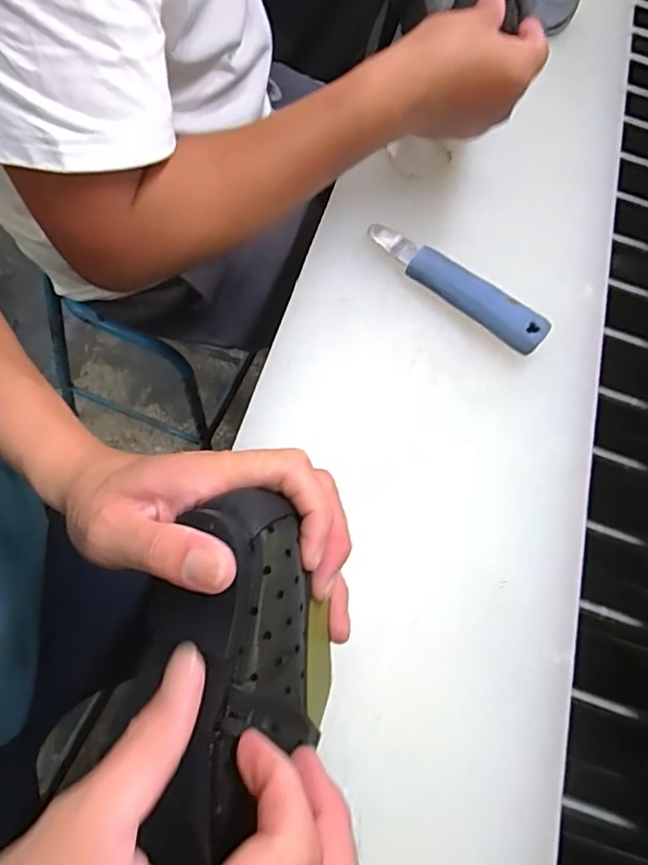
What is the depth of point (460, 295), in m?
0.430
